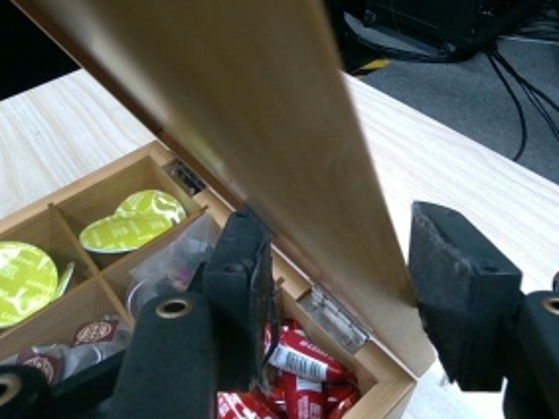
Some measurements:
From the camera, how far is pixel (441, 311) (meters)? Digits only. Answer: 0.080
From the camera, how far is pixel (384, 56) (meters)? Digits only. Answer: 1.650
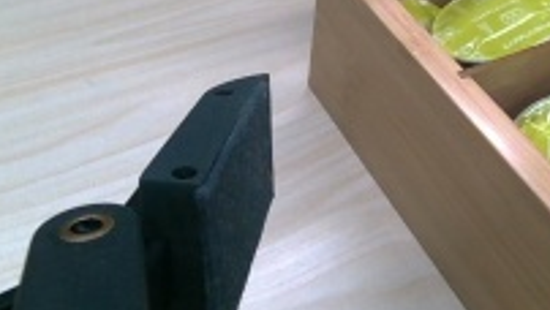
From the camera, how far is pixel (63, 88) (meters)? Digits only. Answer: 0.280
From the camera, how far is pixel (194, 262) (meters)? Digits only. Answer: 0.076
